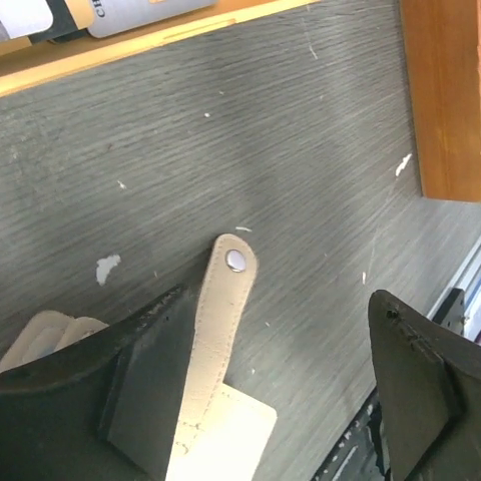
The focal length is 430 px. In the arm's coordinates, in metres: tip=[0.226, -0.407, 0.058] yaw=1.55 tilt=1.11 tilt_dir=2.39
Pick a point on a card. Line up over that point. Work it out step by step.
Card: at (110, 25)
Where the gripper would land: (208, 281)
Gap right in the image ≈ -0.042 m
Gap up in the image ≈ 0.082 m
Image right, in the arm's axes = (cos(yaw), sin(yaw)) = (cos(1.55), sin(1.55)) = (0.021, 1.000)
Image up, in the arm's axes = (-sin(yaw), cos(yaw)) = (-1.000, 0.021)
Move = gap right · image right + gap up · image up = -0.042 · (0.021, 1.000) + 0.082 · (-1.000, 0.021) = (-0.083, -0.040) m
Target = tip + move = (0.226, -0.407) + (-0.083, -0.040) = (0.143, -0.447) m
Length of the move = √((-0.083)² + (-0.040)²) = 0.092 m
Already lined up (within 0.02 m)? 0.092 ≥ 0.02, so no
